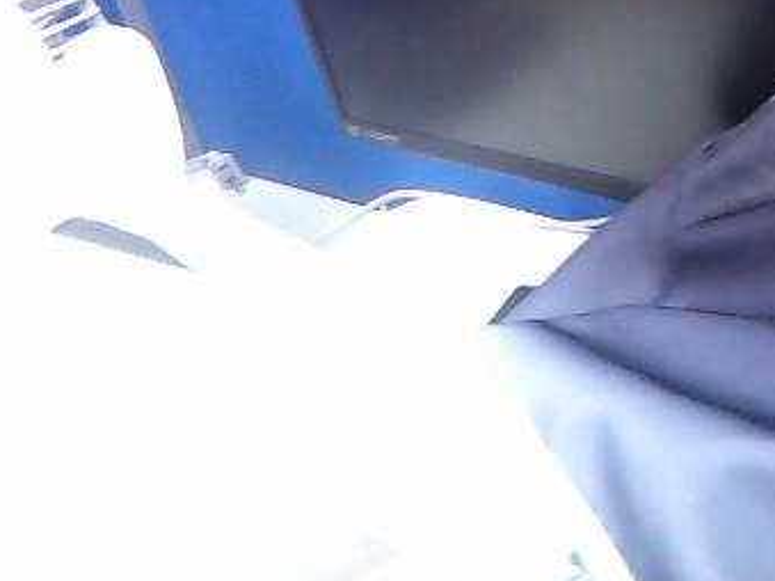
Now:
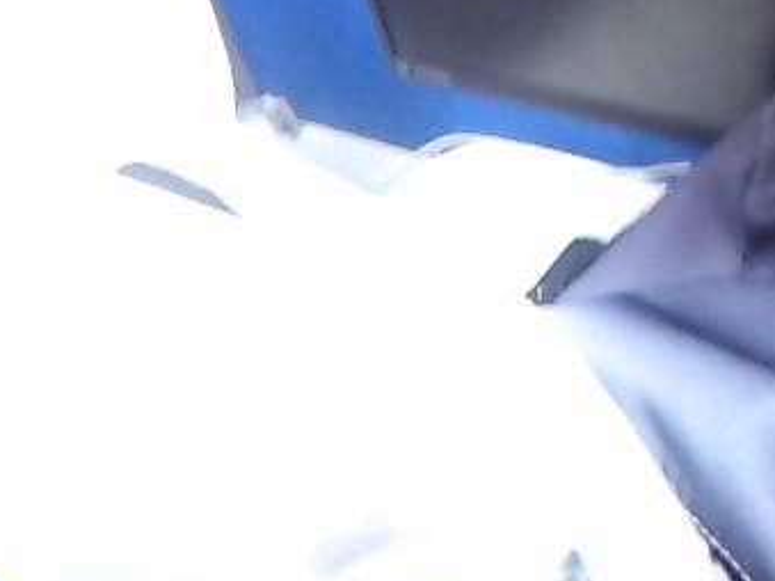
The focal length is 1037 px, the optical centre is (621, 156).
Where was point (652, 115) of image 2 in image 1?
[592, 167]
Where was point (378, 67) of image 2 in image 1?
[325, 125]
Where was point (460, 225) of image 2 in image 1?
[407, 277]
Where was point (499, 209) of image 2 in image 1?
[446, 261]
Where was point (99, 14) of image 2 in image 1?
[50, 78]
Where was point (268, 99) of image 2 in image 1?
[213, 156]
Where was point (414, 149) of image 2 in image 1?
[360, 205]
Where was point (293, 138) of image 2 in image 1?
[238, 193]
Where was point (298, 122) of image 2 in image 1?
[243, 178]
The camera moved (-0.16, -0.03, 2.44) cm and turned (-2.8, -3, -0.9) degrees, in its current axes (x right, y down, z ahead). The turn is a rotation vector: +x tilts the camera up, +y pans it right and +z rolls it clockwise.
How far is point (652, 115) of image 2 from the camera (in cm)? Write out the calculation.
In image 1: (592, 167)
Lens distortion: small
Without the rotation = (592, 167) rotated by (2.8, 3, 0.9) degrees = (647, 116)
Disparity in x = 647 - 652 = -5 px, too small to triangulate
Depth: about 41.7 cm
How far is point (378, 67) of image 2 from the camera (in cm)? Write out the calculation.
In image 1: (325, 125)
Lens distortion: small
Without the rotation = (325, 125) rotated by (2.8, 3, 0.9) degrees = (383, 71)
Disparity in x = 383 - 378 = 5 px, too small to triangulate
Depth: about 75.7 cm
